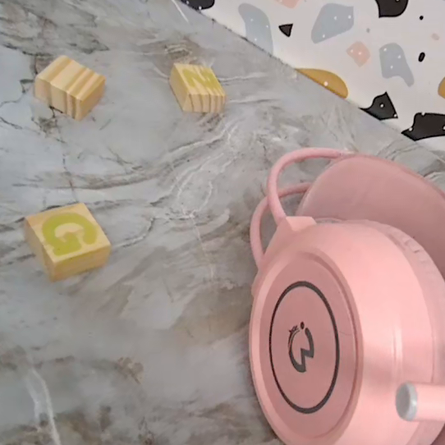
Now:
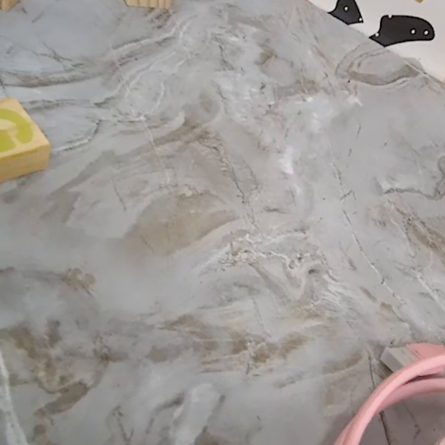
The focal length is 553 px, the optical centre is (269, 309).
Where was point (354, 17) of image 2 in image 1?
[388, 113]
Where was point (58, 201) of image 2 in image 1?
[114, 294]
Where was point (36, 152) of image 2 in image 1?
[98, 251]
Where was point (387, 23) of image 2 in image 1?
[420, 119]
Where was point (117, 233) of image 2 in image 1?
[165, 325]
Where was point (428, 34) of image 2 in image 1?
out of view
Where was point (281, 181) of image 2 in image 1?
hidden
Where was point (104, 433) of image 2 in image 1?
out of view
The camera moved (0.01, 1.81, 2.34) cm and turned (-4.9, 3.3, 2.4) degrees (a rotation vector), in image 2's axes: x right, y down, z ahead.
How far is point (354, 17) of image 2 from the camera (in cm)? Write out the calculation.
Match in image 1: (388, 113)
Lens distortion: small, but non-square pixels can throw off triangulation
Depth by eye: about 47.7 cm
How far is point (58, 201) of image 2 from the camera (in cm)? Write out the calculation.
Match in image 1: (114, 294)
Lens distortion: small, but non-square pixels can throw off triangulation
Depth by eye: about 24.5 cm
